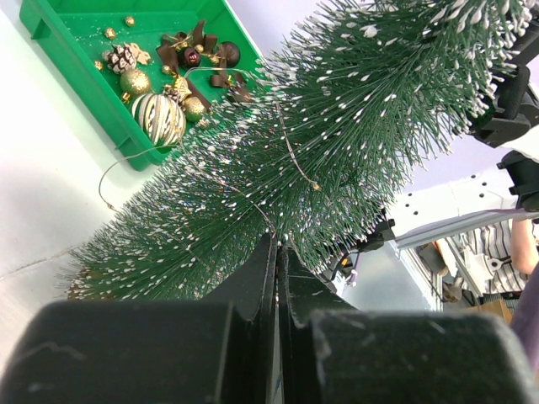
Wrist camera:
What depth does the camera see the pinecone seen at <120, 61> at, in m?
Roughly 0.420 metres.
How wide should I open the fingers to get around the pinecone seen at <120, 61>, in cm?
About 3.5 centimetres.
